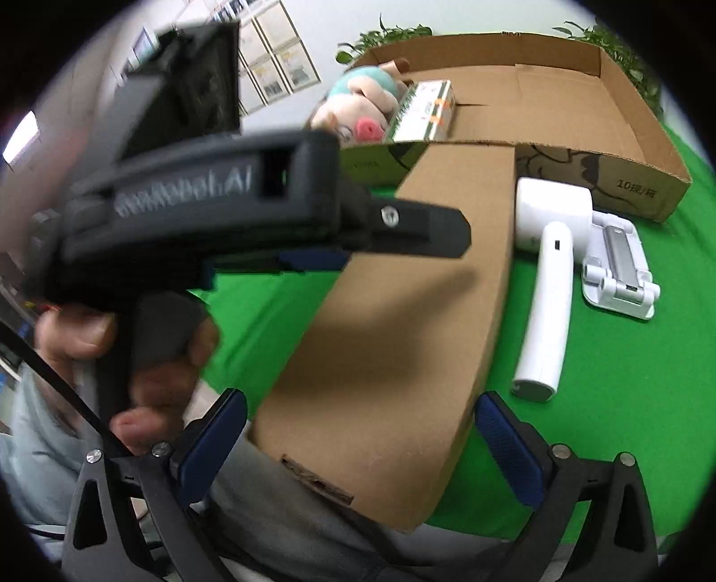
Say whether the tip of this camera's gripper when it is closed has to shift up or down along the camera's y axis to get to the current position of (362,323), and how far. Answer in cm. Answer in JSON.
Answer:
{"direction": "up", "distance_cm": 3.0}

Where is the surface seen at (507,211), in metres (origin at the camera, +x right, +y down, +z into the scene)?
(0.086, -0.057, 0.136)

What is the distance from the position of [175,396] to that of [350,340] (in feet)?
0.260

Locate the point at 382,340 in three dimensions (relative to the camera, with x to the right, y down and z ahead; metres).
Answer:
(0.010, 0.013, 0.112)

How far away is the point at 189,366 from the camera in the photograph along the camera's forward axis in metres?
0.096

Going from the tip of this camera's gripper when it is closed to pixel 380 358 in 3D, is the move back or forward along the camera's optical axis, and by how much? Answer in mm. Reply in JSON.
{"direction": "back", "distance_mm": 21}

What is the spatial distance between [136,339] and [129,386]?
0.83 inches

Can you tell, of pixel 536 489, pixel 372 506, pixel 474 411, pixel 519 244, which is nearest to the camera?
pixel 536 489

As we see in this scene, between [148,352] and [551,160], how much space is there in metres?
0.303

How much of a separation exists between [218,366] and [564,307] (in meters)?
0.273

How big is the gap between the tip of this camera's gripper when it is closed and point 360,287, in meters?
0.048

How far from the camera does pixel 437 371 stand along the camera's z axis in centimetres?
9.6

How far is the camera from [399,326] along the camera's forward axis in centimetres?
11.4

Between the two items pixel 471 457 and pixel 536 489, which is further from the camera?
pixel 471 457

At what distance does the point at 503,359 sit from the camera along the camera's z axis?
0.150 meters

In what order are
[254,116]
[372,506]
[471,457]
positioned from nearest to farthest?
[372,506]
[471,457]
[254,116]

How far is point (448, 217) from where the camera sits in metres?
0.096

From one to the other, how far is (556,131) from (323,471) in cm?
40.8

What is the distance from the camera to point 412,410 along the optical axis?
0.090m

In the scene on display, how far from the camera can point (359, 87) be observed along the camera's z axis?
0.877 feet

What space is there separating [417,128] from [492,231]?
0.215 metres

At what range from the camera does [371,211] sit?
77mm

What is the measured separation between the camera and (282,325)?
23.2 cm

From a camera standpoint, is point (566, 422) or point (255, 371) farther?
point (255, 371)

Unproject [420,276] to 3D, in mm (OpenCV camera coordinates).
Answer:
(29, -16, 125)

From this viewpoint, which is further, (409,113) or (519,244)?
(409,113)

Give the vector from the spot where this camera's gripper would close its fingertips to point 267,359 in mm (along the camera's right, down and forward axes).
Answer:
(-76, 4, 86)
